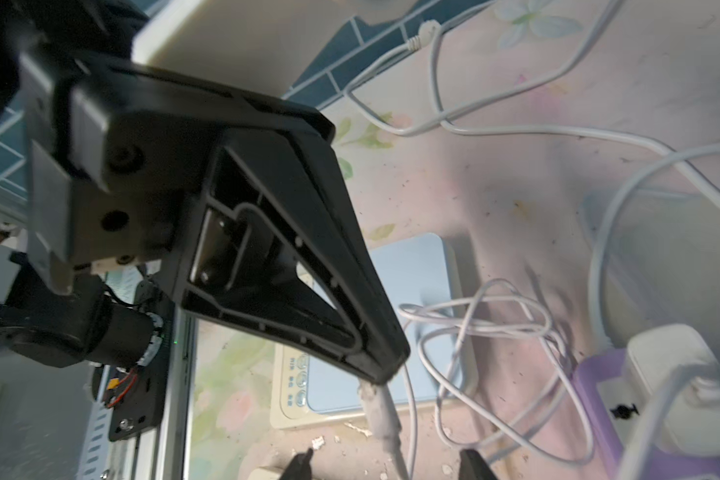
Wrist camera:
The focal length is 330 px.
- If the purple power strip at (598, 369) had to be moved to sit on the centre marker, should it go left or right?
- Left
- Should someone who says the purple power strip at (598, 369) appears right of the gripper in the wrist camera view be corrected?
- No
